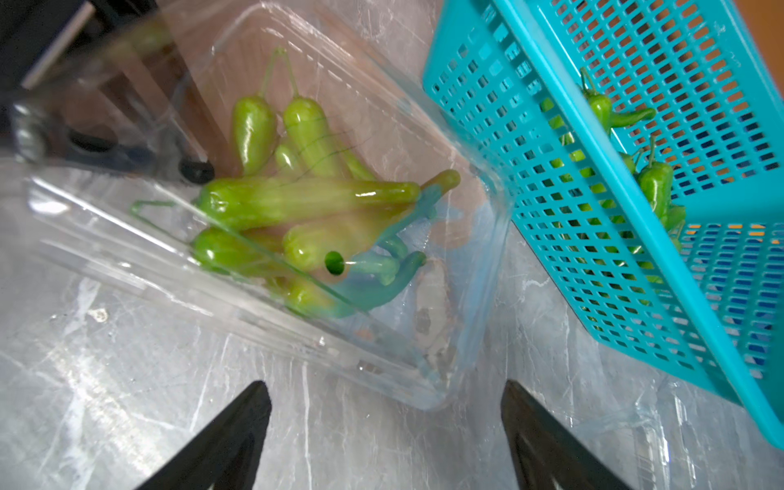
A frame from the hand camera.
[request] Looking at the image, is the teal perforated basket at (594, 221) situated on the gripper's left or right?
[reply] Right.
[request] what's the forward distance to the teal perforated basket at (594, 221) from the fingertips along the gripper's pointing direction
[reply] 4 inches or so.
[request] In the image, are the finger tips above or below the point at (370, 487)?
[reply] In the image, the finger tips are above the point at (370, 487).
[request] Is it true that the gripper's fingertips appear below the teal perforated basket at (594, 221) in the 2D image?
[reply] Yes.
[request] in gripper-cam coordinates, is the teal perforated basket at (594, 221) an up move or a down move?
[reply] Move up in the image.
